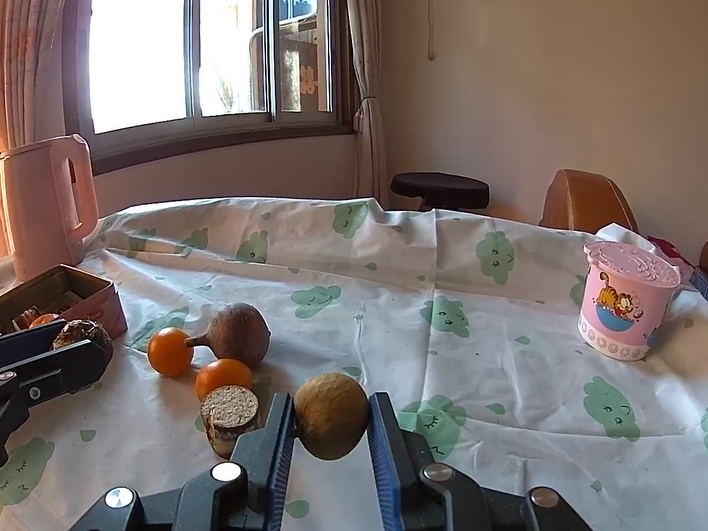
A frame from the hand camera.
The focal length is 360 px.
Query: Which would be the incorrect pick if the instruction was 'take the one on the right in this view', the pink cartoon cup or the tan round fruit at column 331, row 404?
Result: the tan round fruit
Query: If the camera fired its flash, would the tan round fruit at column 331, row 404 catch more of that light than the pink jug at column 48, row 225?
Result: yes
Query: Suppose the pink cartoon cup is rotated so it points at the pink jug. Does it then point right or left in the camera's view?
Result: left
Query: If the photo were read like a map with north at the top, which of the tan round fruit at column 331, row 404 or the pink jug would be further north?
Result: the pink jug
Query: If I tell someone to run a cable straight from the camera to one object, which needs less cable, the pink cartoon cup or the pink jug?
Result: the pink cartoon cup
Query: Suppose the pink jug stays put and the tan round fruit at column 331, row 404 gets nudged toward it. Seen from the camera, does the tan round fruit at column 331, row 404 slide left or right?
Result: left
